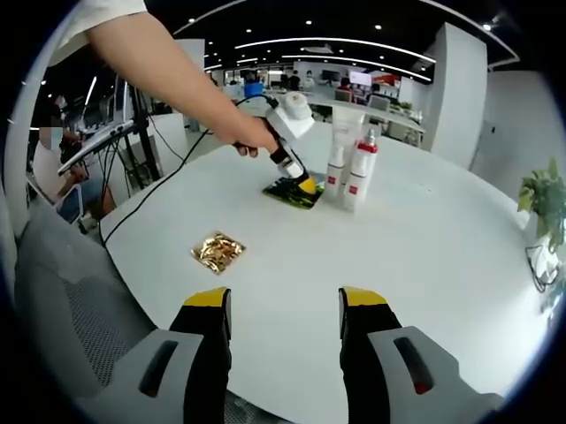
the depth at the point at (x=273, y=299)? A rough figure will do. 8 inches
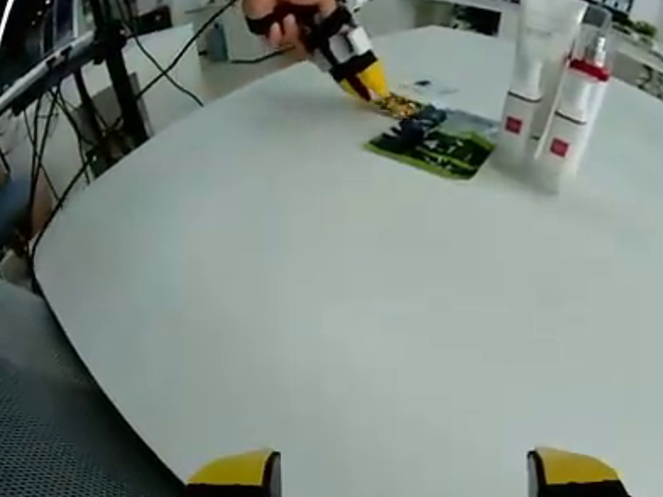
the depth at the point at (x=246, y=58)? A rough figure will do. 128 inches
